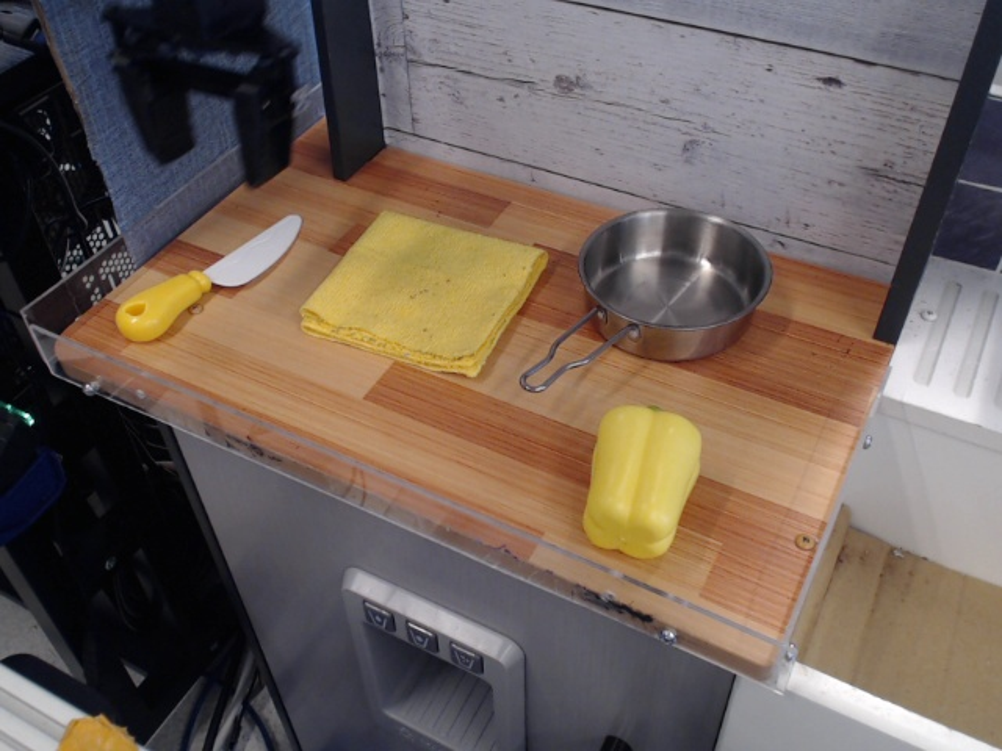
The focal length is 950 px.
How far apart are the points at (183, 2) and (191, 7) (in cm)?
0.4
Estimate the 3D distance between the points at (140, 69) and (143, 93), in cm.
1.1
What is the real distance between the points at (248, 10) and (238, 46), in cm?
3.1
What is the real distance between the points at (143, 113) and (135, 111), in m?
0.005
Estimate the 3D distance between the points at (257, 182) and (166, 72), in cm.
6.3
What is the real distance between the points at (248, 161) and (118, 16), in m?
0.087
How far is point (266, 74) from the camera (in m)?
0.410
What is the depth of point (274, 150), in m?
0.446
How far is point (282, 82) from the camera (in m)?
0.412
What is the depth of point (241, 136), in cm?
42.5
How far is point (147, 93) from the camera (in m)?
0.440
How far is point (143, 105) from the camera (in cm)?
44.0
